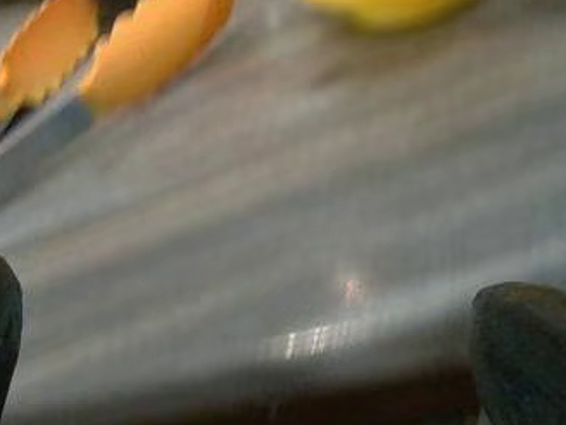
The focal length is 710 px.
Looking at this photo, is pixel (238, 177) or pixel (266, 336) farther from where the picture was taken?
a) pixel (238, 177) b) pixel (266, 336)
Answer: a
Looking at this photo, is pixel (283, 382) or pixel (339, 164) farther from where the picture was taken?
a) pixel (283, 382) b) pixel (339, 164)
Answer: b
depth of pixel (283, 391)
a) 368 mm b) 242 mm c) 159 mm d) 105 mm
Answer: c
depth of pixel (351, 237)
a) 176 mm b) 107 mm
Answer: a
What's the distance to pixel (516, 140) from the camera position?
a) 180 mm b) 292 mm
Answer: a
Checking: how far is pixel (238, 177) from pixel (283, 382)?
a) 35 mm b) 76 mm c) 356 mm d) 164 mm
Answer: b
